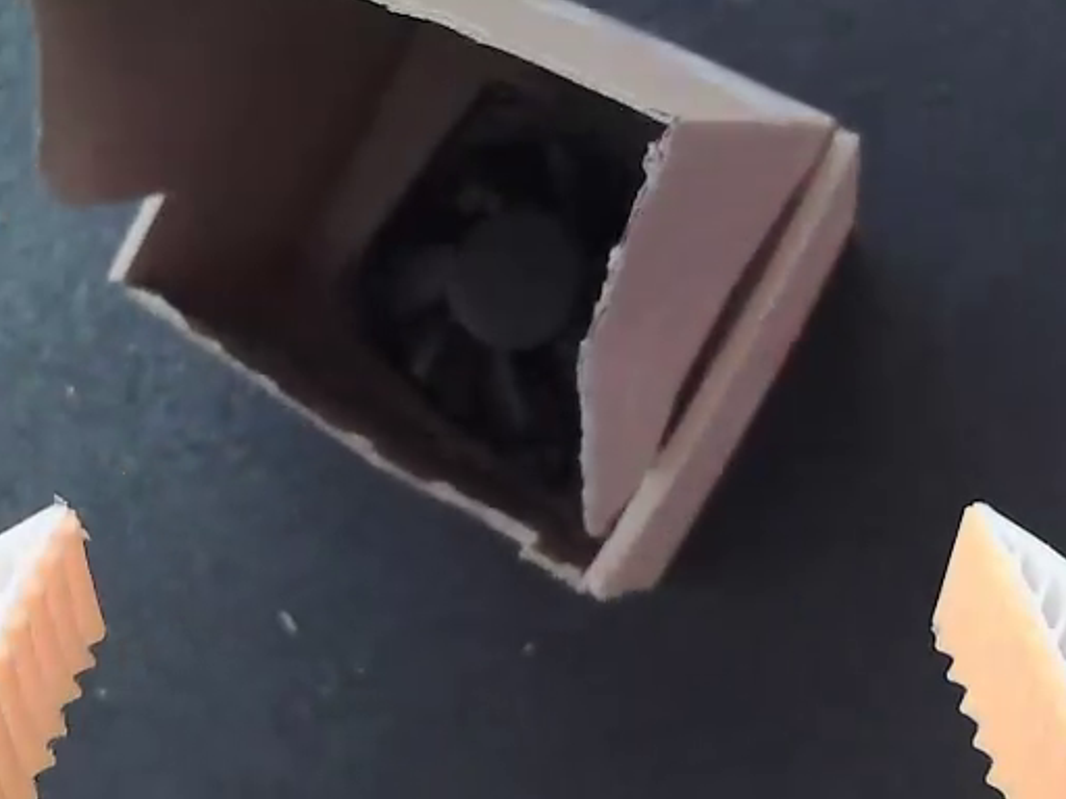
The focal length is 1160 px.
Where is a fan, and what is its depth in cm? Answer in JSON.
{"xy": [481, 277], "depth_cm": 35.2}
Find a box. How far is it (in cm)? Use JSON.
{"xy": [265, 71], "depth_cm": 33.3}
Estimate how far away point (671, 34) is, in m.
0.376
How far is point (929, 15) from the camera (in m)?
0.352
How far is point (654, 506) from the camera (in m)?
0.273
